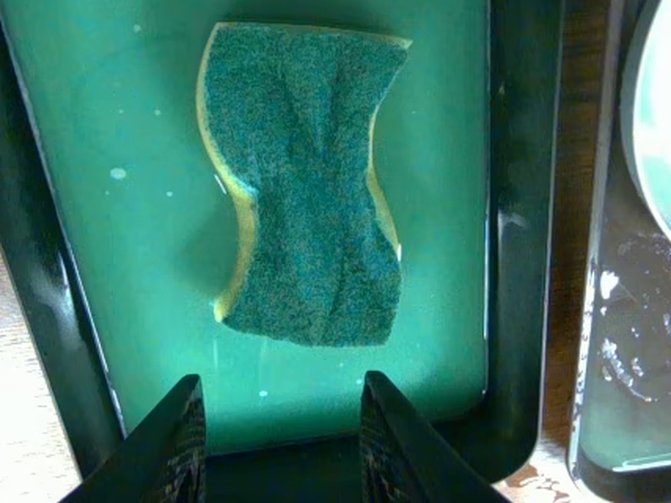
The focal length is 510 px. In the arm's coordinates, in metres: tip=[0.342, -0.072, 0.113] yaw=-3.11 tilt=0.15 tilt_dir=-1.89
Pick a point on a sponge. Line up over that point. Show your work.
Sponge: at (294, 79)
Where the gripper would land: (271, 231)
Error right in the picture ~ 0.008 m
Error up in the picture ~ 0.055 m
Picture right, in the arm's axes = (cos(yaw), sin(yaw)) = (cos(-3.11), sin(-3.11)) = (-1.000, -0.032)
Picture up, in the arm's axes = (-sin(yaw), cos(yaw)) = (0.032, -1.000)
Move = error right * picture right + error up * picture up = 0.008 * (-1.000, -0.032) + 0.055 * (0.032, -1.000) = (-0.006, -0.055) m
New position = tip + move = (0.342, -0.072) + (-0.006, -0.055) = (0.336, -0.127) m
Distance to move = sqrt((-0.006)**2 + (-0.055)**2) = 0.055 m
Lined up before moving (within 0.02 m)? 0.055 >= 0.02, so no
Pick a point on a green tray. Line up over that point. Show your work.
Green tray: at (308, 470)
Where the gripper would land: (271, 231)
Error right in the picture ~ 0.018 m
Error up in the picture ~ -0.122 m
Picture right, in the arm's axes = (cos(yaw), sin(yaw)) = (cos(-3.11), sin(-3.11)) = (-1.000, -0.032)
Picture up, in the arm's axes = (-sin(yaw), cos(yaw)) = (0.032, -1.000)
Move = error right * picture right + error up * picture up = 0.018 * (-1.000, -0.032) + (-0.122) * (0.032, -1.000) = (-0.022, 0.121) m
New position = tip + move = (0.342, -0.072) + (-0.022, 0.121) = (0.320, 0.049) m
Distance to move = sqrt((-0.022)**2 + 0.121**2) = 0.123 m
Lined up before moving (within 0.02 m)? 0.123 >= 0.02, so no
